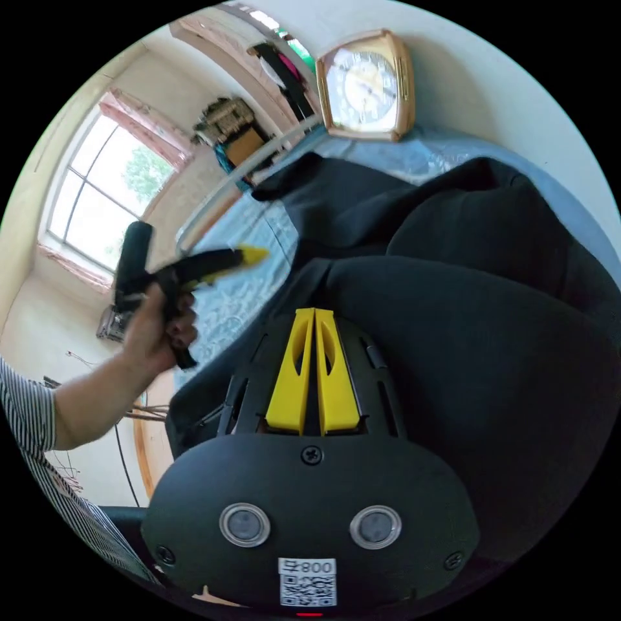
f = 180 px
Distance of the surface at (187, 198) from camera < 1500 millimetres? No
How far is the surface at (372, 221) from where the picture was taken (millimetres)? Approximately 236 millimetres
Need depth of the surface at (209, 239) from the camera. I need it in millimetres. Approximately 822 millimetres
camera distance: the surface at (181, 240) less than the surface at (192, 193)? Yes
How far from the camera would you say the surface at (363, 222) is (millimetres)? Approximately 245 millimetres
